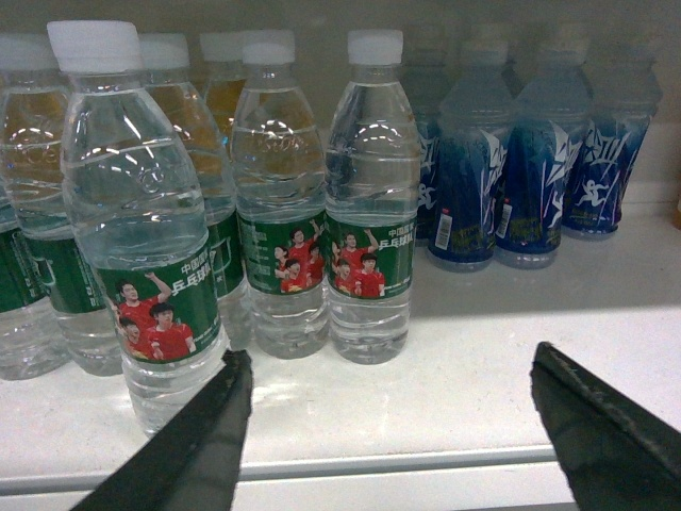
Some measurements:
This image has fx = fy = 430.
Estimate the real-world distance between the spot at pixel (624, 51) and the spot at pixel (611, 155). Round it. Reply in plain English.
Answer: The spot at pixel (611, 155) lies at a distance from the spot at pixel (624, 51) of about 0.10 meters.
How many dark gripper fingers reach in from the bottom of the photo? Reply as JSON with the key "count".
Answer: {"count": 2}
I'd like to know the distance between the spot at pixel (540, 269) and the white shelf seen at (468, 395). Round it. Reply in plain English.
Answer: As the crow flies, the spot at pixel (540, 269) to the white shelf seen at (468, 395) is 0.21 meters.
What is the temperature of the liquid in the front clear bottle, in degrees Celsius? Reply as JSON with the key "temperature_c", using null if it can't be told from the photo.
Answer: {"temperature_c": null}
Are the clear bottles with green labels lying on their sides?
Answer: No, they are standing upright.
